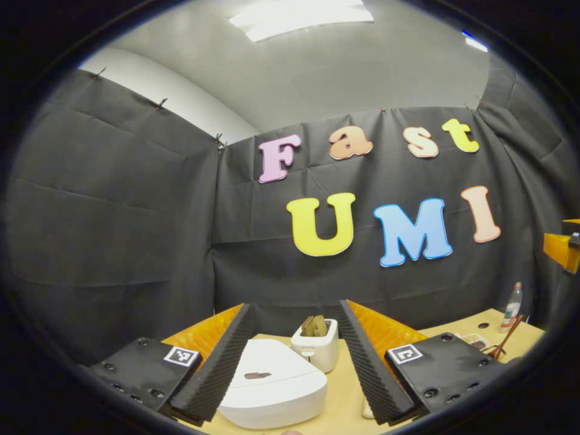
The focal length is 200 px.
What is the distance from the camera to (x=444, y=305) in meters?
0.568

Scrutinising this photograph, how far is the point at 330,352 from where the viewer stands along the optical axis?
0.447 m

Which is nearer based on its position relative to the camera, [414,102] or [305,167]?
[305,167]

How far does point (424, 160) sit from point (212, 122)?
254.6 cm

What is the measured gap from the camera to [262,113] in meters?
2.737

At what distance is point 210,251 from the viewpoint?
1168 millimetres

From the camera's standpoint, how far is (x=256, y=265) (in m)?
1.010

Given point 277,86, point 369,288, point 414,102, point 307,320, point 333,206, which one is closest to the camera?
point 307,320

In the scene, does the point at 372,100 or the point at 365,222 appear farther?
the point at 372,100

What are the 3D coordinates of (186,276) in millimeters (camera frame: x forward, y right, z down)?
(942, -585, 373)

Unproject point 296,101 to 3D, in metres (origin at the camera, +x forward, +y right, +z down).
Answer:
(2.405, 0.092, -1.942)

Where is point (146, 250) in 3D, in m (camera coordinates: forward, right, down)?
(0.749, -0.703, 0.181)

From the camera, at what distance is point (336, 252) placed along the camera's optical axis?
851 mm

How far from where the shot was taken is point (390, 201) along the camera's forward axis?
0.804m

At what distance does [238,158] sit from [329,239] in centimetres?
93.1

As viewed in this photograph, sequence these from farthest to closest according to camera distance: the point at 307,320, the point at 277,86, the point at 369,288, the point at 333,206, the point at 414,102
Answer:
the point at 277,86, the point at 414,102, the point at 333,206, the point at 369,288, the point at 307,320

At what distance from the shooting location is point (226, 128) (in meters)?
2.493

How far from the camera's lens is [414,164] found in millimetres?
780

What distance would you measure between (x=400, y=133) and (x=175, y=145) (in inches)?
52.88

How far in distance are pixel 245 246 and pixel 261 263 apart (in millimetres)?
155

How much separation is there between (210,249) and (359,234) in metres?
0.909

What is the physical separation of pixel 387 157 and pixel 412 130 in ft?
0.875
